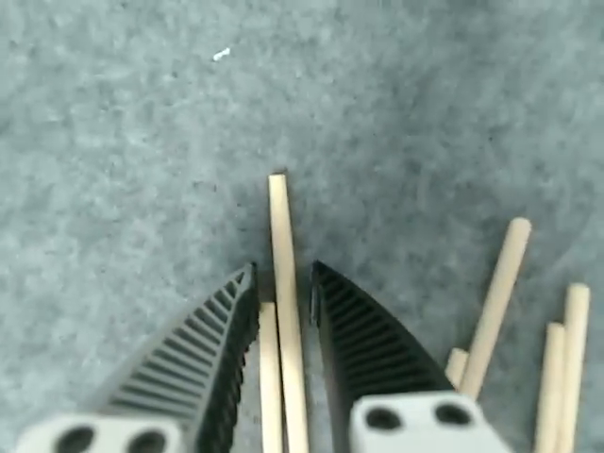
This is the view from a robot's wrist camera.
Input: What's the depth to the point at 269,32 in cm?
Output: 12.3 cm
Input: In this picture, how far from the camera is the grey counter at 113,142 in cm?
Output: 12.7 cm
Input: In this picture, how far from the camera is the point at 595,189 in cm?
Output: 12.8 cm
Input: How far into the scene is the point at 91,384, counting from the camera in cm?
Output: 13.8 cm
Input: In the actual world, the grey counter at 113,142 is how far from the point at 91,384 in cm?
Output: 7.8 cm
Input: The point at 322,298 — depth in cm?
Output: 11.0 cm
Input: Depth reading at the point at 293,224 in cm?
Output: 13.1 cm
